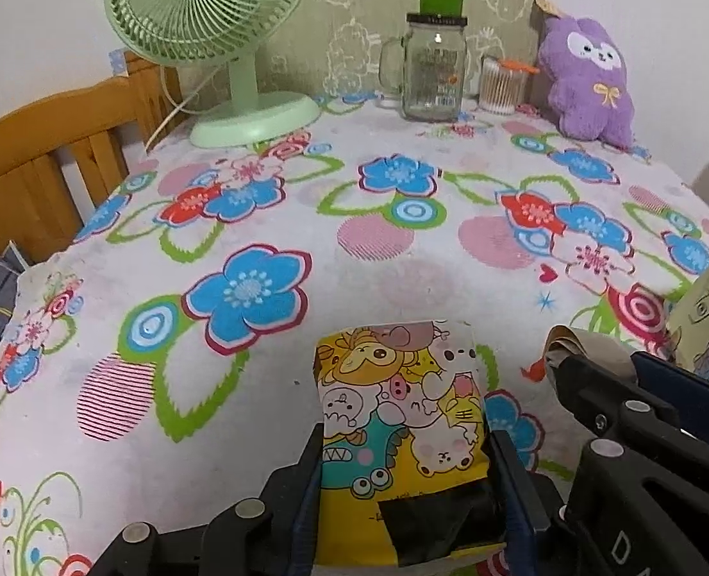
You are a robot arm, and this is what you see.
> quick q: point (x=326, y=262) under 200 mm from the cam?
No
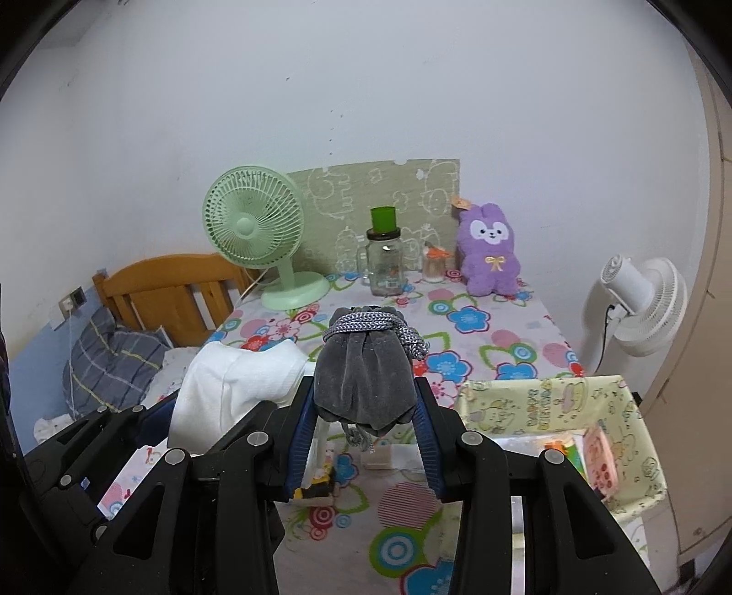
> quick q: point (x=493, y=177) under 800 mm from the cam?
Yes
